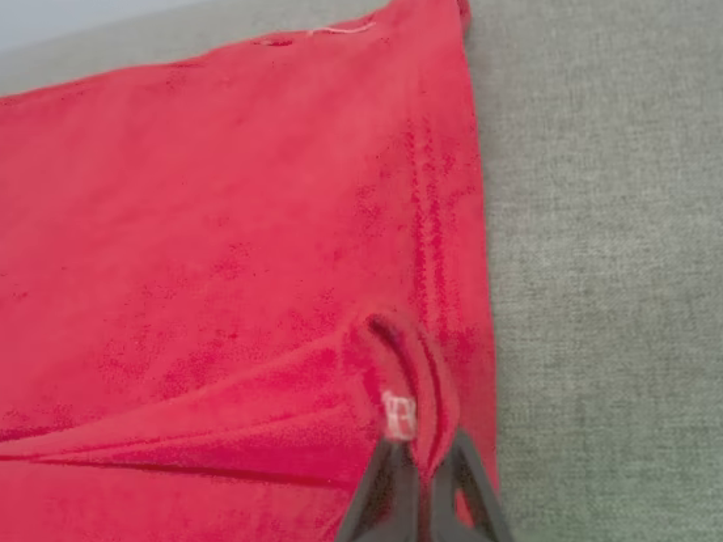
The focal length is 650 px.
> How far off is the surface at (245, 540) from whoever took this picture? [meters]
Approximately 0.135 meters.
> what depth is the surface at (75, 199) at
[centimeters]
The depth is 22.3 centimeters.
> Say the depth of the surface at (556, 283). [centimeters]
I'd estimate 16.4 centimeters.
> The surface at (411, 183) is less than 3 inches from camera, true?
no
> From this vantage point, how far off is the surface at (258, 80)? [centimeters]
Maybe 23.0 centimeters.
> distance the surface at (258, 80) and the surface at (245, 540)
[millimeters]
My estimate is 155 millimeters.
